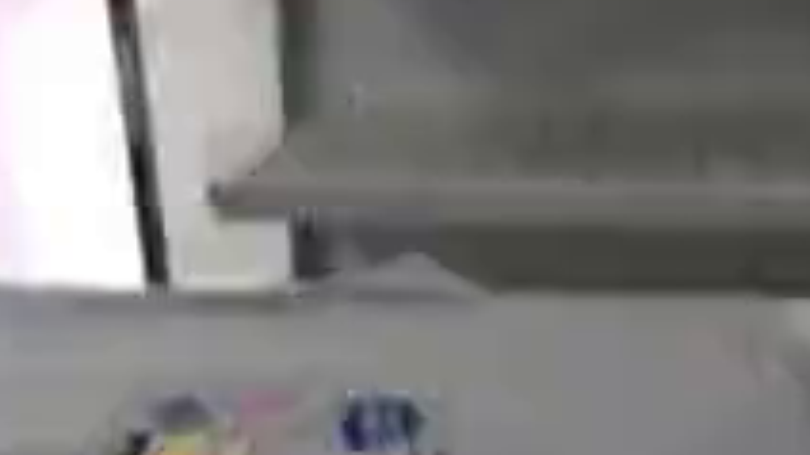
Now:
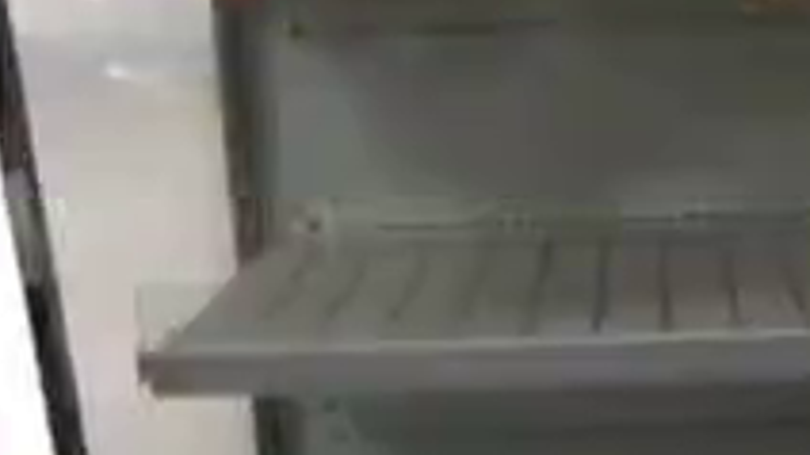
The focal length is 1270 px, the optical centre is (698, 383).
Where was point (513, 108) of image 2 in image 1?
[526, 6]
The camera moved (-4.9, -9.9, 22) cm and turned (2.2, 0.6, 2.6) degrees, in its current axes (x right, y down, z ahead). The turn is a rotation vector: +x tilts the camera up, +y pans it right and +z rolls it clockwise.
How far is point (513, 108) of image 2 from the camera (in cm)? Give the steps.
Same point in image 1: (526, 6)
Lens distortion: small
Without the rotation = (526, 6) rotated by (-2.2, -0.6, -2.6) degrees = (499, 66)
Parallax in y = 66 − 108 = -42 px
Pixels from centre = 66 − 383 = -317 px
Depth = (focal length × move down − pixels from centre × move ahead) / parallax = (1270 × (-9.9) − (-317) × 22) / (-42) = (-12573 − (-6974)) / (-42) = -5599 / (-42) = 133.3 cm
